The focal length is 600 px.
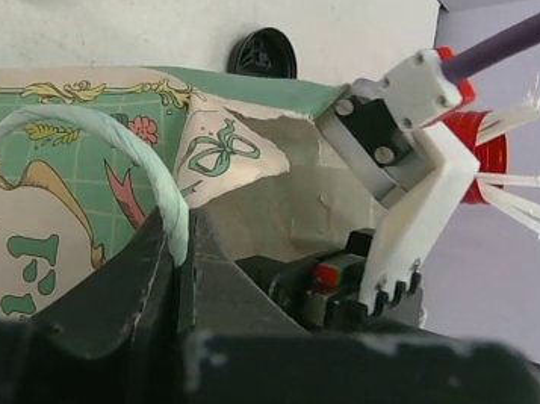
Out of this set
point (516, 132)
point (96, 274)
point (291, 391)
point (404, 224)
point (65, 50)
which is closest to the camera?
point (291, 391)

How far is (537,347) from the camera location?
78.5cm

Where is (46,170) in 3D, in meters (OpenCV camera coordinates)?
(-0.075, -0.010, 0.192)

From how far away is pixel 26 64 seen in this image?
394mm

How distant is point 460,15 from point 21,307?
3.109 feet

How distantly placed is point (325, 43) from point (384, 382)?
2.266ft

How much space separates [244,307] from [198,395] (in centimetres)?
5.3

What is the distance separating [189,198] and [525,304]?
75.1 centimetres

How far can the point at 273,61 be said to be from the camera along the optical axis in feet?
1.96

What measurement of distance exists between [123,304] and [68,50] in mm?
381

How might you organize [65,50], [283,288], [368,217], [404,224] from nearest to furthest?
[283,288] < [404,224] < [368,217] < [65,50]

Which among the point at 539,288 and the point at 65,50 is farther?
the point at 539,288

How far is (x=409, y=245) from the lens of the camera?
0.20m

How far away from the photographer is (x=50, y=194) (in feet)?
0.62

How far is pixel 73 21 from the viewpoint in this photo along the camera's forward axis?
1.381 feet

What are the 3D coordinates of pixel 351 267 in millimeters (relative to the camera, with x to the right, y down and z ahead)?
(26, 21, 200)

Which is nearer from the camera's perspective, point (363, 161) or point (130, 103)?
point (130, 103)

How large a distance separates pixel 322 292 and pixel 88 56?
323 mm

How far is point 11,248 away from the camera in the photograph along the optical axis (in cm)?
19.6

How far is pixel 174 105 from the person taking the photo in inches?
7.00

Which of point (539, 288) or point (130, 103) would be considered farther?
point (539, 288)

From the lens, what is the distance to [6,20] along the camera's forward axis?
37.9cm

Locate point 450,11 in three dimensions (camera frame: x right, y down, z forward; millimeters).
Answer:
(296, -316, 994)
